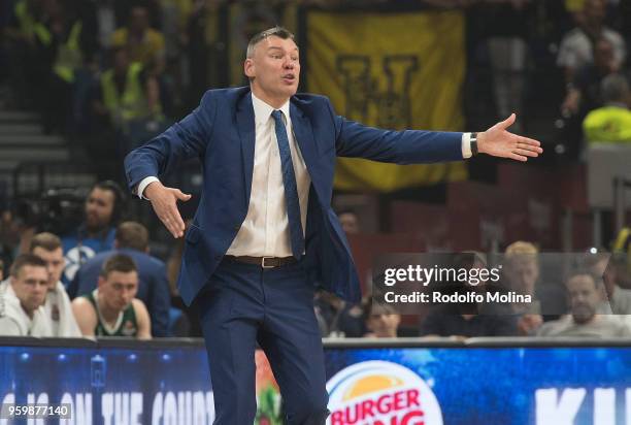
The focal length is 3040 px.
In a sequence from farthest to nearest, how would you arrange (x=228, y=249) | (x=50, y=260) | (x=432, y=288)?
(x=50, y=260)
(x=432, y=288)
(x=228, y=249)

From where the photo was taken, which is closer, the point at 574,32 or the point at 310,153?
the point at 310,153

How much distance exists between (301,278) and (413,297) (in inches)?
109

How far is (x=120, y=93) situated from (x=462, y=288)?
1599cm

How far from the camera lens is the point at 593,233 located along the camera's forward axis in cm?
2805

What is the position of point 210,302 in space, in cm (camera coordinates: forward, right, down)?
(1222, -42, 36)

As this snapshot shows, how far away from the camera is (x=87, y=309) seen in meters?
18.5

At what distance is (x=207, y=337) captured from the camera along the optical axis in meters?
12.2

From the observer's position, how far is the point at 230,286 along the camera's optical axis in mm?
12164

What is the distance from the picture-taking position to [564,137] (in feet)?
97.7

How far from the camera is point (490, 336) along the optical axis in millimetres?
16641

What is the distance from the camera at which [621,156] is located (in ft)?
88.8

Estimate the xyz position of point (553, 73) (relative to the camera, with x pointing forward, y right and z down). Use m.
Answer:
(31.41, 2.45, -1.43)

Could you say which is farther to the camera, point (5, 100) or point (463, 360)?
point (5, 100)

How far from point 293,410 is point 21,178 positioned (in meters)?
18.5

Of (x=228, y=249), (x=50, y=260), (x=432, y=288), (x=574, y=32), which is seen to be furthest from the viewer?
(x=574, y=32)

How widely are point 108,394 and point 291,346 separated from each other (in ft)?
12.3

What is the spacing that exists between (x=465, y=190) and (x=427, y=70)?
141cm

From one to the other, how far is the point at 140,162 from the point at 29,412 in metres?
4.04

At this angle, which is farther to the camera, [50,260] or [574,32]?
[574,32]

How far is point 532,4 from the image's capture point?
104 feet

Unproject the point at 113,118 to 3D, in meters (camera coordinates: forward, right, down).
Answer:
(31.05, -2.06, -0.96)

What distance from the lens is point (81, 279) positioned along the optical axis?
1969 cm
